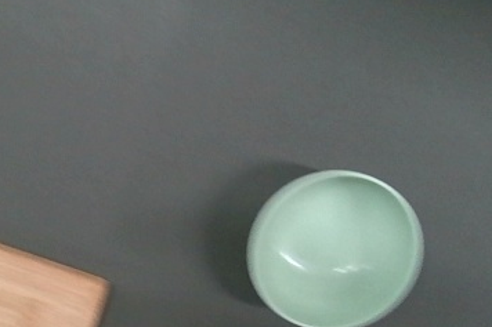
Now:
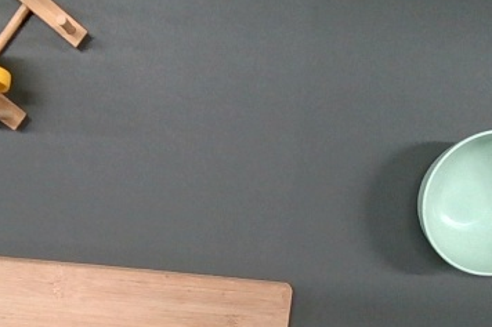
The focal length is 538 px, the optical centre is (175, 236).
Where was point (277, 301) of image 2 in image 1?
[85, 296]
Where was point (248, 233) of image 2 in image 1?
[71, 215]
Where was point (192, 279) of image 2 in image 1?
out of view
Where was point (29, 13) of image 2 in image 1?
out of view
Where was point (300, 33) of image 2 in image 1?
[175, 0]
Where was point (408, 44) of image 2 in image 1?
[295, 46]
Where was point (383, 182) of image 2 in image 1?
[232, 196]
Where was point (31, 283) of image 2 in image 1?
out of view
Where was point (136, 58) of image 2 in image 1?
out of view
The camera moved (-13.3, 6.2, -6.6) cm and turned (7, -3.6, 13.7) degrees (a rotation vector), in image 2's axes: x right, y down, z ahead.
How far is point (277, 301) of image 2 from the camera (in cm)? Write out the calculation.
Match in image 1: (85, 296)
Lens distortion: small
Corrected for the turn = (85, 296) rotated by (-7, 3.6, -13.7) degrees = (142, 379)
Shift in x = 142 - 277 = -135 px
Pixels from centre = 142 - 175 = -33 px
Depth = (focal length · move right - pixels from centre · move ahead) / shift = (538 · (-13.3) - (-33) · (-6.6)) / (-135) = (-7155.4 - 217.8) / (-135) = -7373.2 / (-135) = 54.6 cm
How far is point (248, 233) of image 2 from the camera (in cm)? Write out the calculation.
Match in image 1: (71, 215)
Lens distortion: small
Corrected for the turn = (71, 215) rotated by (-7, 3.6, -13.7) degrees = (111, 301)
Shift in x = 111 - 248 = -137 px
Pixels from centre = 111 - 175 = -64 px
Depth = (focal length · move right - pixels from centre · move ahead) / shift = (538 · (-13.3) - (-64) · (-6.6)) / (-137) = (-7155.4 - 422.4) / (-137) = -7577.8 / (-137) = 55.3 cm
